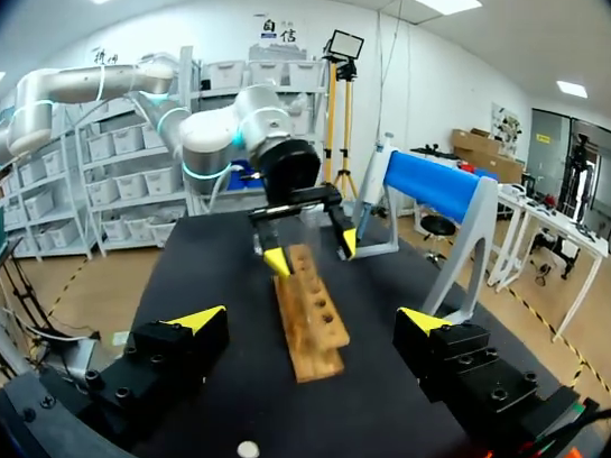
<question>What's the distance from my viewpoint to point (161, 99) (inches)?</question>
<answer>approx. 20.0in</answer>
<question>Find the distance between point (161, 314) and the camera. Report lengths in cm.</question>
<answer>approx. 37.6cm</answer>
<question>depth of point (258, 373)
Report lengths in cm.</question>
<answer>approx. 29.2cm</answer>
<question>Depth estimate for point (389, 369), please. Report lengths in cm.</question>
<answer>approx. 28.9cm</answer>
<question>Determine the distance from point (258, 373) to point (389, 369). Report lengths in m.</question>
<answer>approx. 0.192m</answer>
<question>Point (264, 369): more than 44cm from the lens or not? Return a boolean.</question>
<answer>false</answer>
